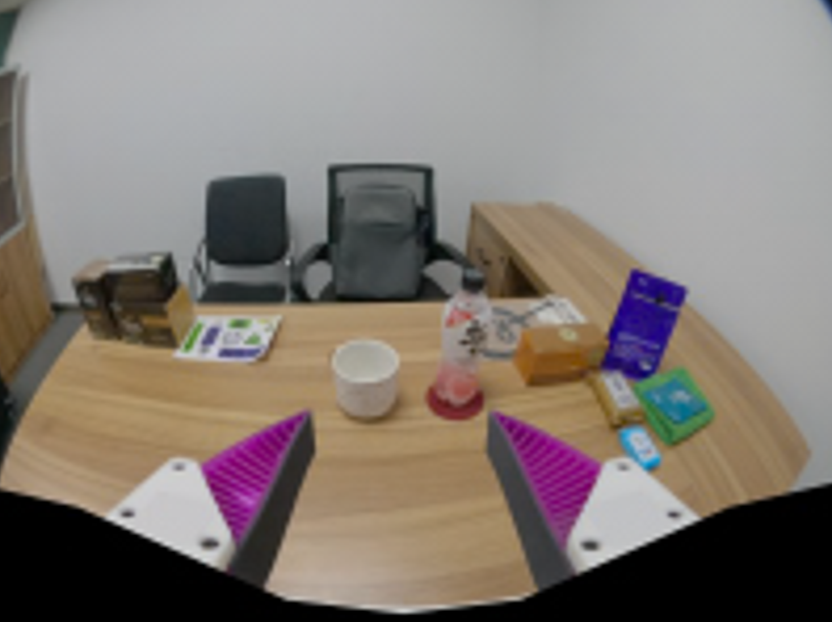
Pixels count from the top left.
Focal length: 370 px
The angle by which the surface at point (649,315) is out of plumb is 10°.
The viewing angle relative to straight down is 57°.
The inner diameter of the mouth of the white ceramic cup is 0.08m.
